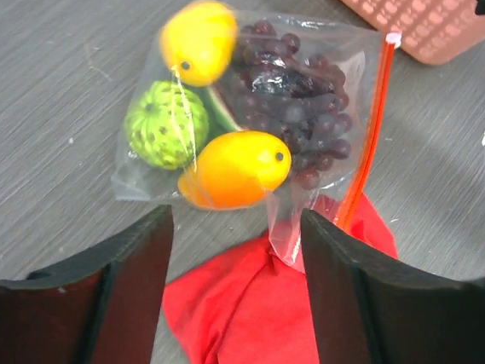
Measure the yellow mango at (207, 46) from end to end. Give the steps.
Real size ~ 6.6 cm
Edge pixels: (175, 14), (227, 65)
Apparent size = sqrt((227 - 175)**2 + (65 - 14)**2) = 73 px
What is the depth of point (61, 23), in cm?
38.2
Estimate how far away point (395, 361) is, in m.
0.066
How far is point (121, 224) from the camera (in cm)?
34.0
